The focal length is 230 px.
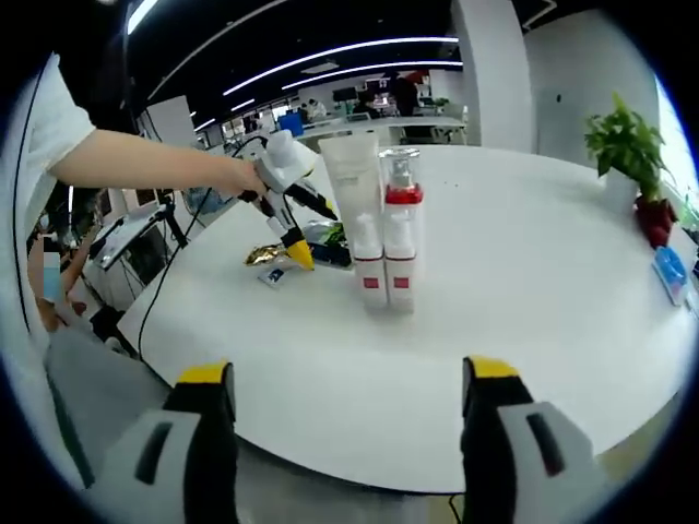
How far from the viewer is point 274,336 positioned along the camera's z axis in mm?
259

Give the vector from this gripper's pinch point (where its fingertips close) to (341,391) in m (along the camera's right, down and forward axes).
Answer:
(-0.017, 0.068, 0.065)

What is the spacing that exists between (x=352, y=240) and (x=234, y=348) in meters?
0.202

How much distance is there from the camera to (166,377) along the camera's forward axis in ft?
0.710

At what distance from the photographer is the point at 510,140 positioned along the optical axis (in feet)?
6.050

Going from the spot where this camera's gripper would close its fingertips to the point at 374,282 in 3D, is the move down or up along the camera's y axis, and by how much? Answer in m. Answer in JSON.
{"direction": "up", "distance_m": 0.034}

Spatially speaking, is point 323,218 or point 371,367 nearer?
point 371,367

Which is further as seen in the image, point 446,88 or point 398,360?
point 446,88

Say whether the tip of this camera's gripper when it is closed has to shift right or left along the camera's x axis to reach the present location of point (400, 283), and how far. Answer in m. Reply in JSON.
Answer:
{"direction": "right", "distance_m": 0.041}

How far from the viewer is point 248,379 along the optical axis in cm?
21.4

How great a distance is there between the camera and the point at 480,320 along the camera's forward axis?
8.62 inches

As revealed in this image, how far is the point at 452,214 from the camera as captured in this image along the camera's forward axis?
404 mm

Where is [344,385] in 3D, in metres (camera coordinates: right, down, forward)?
(-0.003, 0.120, 0.197)

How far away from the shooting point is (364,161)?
20.9cm

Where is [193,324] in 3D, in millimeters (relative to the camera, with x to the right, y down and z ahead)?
(-243, 101, 295)

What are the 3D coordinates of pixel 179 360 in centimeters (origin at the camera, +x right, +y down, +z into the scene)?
(-24.0, 14.3, 24.0)

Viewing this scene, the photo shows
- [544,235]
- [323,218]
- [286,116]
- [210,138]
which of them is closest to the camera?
[544,235]

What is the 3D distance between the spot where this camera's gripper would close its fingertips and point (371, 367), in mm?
95

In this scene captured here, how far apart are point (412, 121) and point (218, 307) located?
8.773ft

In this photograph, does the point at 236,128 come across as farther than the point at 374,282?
Yes

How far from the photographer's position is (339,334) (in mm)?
247

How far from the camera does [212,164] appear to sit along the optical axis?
273 mm

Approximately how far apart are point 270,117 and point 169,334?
5.636 metres

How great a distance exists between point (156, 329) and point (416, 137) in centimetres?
348.0

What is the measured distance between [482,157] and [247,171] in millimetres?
827

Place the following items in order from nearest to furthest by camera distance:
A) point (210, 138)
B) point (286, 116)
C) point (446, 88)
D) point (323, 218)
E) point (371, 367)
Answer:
point (371, 367) → point (323, 218) → point (286, 116) → point (446, 88) → point (210, 138)

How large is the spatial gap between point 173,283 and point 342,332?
41.6cm
